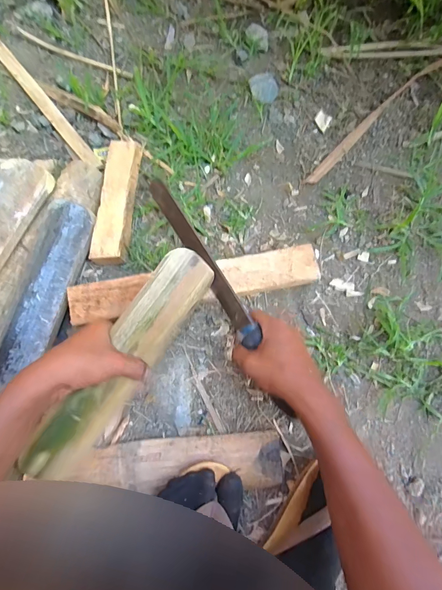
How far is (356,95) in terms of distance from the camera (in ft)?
1.831

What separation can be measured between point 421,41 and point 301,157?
305mm

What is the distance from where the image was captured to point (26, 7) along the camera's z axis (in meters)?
0.546

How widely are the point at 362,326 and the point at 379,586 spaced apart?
11.88 inches

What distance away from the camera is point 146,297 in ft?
1.238

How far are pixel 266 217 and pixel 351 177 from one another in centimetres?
15.6

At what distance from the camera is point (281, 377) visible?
35.3 cm

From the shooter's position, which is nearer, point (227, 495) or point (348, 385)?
point (227, 495)

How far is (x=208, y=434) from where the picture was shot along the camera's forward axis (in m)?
0.452

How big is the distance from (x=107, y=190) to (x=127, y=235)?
2.87 inches

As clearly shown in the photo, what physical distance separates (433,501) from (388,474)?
69 mm

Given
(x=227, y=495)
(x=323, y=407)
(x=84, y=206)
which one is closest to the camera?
(x=323, y=407)

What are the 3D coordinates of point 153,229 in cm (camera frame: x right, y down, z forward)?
(-10.3, -9.9, 49.5)

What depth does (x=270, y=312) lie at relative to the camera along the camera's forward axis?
49.3 cm

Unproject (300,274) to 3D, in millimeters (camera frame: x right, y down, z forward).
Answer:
(111, -29, 461)

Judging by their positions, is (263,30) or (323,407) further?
(263,30)

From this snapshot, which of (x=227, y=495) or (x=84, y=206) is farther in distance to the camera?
(x=84, y=206)

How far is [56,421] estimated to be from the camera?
36.4 cm

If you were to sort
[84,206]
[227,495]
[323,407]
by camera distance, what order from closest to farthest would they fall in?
[323,407]
[227,495]
[84,206]

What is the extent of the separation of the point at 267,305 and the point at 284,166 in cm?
23.2

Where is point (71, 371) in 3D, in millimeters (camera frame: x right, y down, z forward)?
(-146, 74, 319)

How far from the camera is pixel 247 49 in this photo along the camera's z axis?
56.4cm

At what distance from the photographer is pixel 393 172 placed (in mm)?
534
